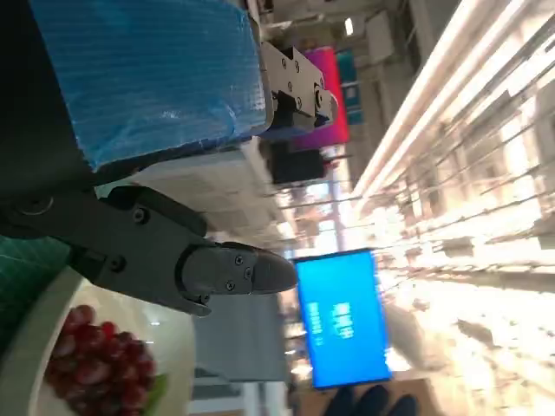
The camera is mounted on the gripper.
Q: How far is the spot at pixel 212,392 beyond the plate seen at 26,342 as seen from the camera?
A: 1.06 m
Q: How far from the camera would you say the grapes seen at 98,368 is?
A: 0.26 m
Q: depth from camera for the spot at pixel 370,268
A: 1.42 m
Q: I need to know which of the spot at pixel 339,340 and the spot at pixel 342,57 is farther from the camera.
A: the spot at pixel 342,57
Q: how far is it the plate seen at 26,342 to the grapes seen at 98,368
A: 0.06 m
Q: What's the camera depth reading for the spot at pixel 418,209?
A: 5.20 m
